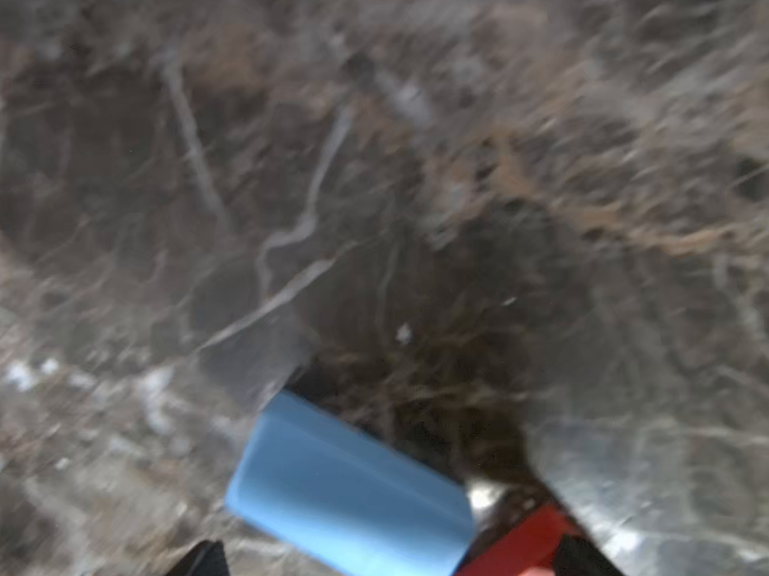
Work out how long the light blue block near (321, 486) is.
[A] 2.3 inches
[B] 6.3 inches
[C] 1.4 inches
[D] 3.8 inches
A
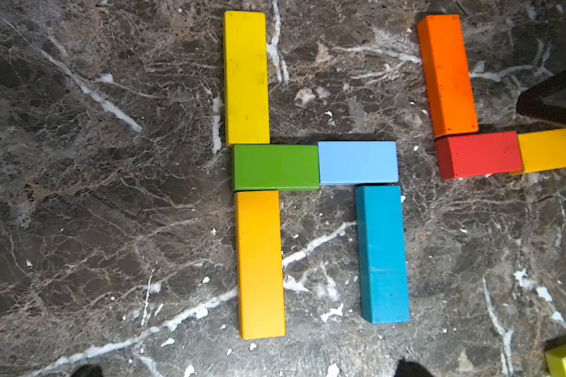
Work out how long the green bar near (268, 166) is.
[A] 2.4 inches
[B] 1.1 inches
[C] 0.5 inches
A
